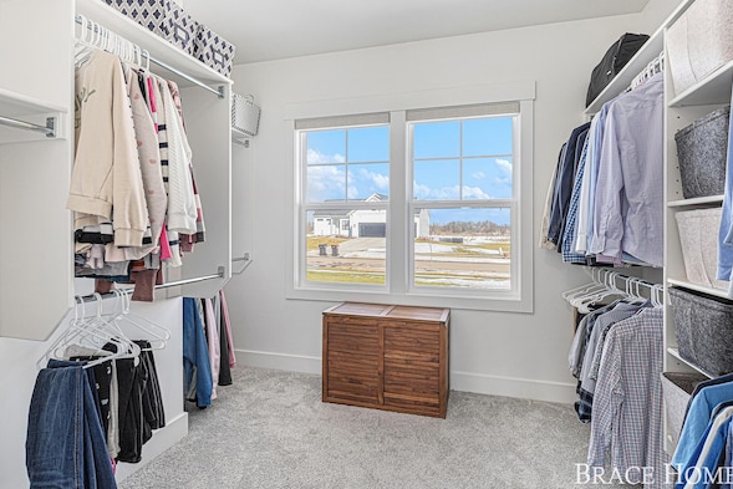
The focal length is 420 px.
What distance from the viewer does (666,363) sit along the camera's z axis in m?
1.67

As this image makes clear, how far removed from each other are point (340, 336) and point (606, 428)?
5.33 ft

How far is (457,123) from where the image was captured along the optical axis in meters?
3.13

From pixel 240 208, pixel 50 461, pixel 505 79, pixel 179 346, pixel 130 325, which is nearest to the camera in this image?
pixel 50 461

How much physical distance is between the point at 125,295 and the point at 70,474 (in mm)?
638

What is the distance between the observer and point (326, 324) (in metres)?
2.89

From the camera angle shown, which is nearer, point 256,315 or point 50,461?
point 50,461

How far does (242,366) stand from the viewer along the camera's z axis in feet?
11.8

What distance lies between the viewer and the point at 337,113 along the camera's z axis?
3.33 meters

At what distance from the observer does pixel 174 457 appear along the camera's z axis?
2174 millimetres

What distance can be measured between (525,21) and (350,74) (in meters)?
1.32

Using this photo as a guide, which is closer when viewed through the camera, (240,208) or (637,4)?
(637,4)

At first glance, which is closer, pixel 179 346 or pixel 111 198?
pixel 111 198

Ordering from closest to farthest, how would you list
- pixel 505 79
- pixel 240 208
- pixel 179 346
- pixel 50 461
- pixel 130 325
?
pixel 50 461
pixel 130 325
pixel 179 346
pixel 505 79
pixel 240 208

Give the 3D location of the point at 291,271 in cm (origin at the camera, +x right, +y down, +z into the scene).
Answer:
(-62, 23, 349)

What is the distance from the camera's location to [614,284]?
244 centimetres

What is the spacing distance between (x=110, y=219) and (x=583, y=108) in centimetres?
285

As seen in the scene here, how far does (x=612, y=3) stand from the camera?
258 cm

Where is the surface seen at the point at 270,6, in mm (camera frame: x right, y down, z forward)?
(-620, -1540, 2678)

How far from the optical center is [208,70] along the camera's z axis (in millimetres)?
1919

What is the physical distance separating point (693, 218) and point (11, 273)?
7.55ft

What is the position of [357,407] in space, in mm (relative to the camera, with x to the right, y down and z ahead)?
(-57, 1080, 2788)

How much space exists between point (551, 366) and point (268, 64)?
324cm
